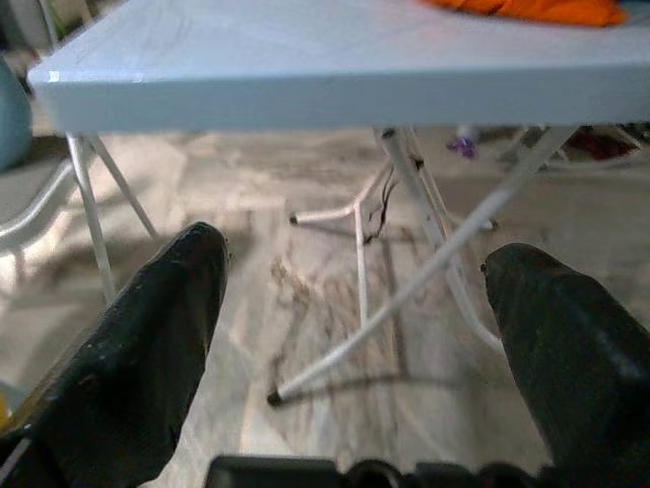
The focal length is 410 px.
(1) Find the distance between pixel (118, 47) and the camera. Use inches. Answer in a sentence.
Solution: The depth is 12.5 inches.
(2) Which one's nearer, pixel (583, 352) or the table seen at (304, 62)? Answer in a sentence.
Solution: Pixel (583, 352) is in front.
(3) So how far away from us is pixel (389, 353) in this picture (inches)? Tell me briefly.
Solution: Maybe 35.7 inches.
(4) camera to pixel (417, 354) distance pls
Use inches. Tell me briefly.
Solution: Approximately 35.4 inches.
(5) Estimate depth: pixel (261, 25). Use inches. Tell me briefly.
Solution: Maybe 13.5 inches.
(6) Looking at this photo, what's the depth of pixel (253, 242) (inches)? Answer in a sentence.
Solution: The depth is 45.5 inches.
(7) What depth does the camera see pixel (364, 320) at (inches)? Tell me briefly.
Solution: Roughly 31.6 inches.
